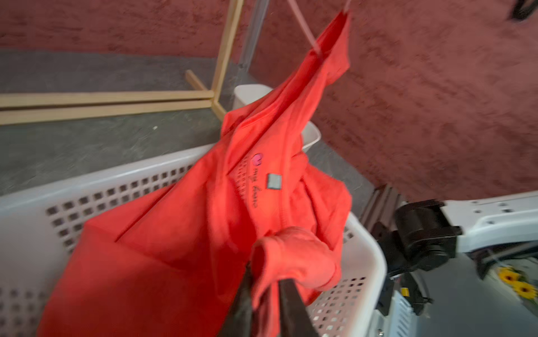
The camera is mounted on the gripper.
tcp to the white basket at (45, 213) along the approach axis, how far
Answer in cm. 6 centimeters.
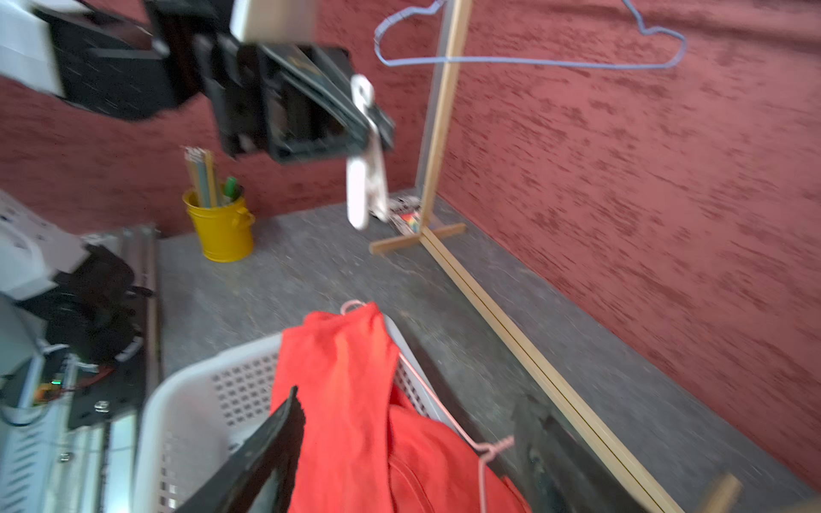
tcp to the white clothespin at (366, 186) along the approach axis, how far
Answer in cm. 11 centimeters.
